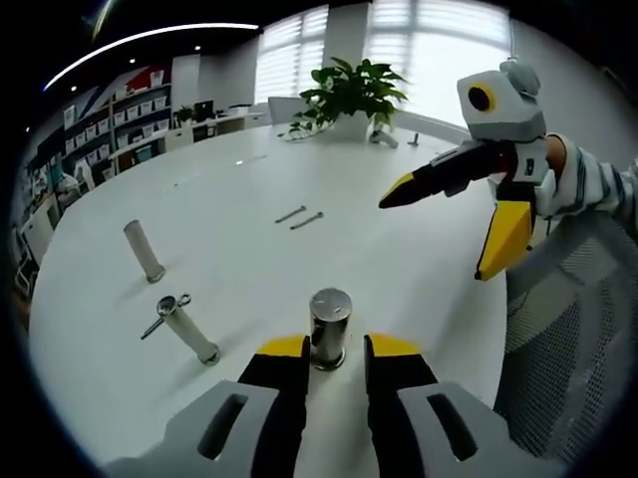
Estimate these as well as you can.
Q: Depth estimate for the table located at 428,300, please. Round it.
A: About 0.18 metres
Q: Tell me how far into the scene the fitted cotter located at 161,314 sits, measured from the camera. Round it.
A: About 0.08 metres
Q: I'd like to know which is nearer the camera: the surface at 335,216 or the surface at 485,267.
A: The surface at 485,267
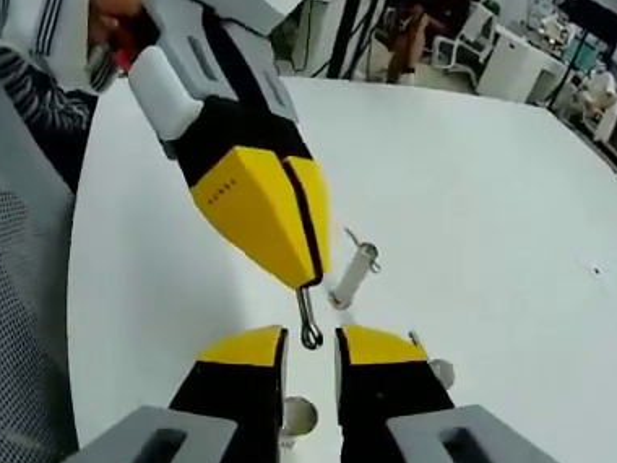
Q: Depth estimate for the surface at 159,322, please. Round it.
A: About 0.22 metres
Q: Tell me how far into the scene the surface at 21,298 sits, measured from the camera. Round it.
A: About 0.18 metres
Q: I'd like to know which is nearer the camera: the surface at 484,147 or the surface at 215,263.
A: The surface at 215,263
